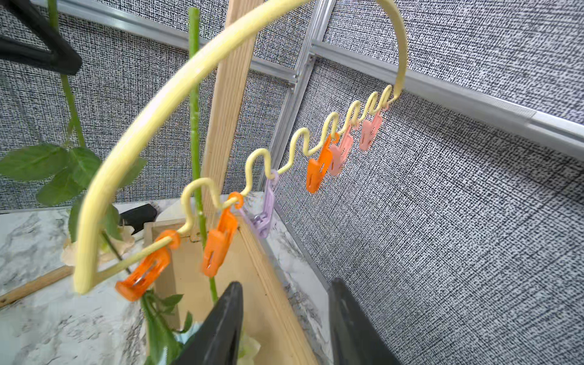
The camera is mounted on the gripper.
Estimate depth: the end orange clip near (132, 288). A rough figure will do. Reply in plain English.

Maybe 12 cm.

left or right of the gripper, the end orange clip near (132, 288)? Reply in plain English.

It's left for the end orange clip near (132, 288).

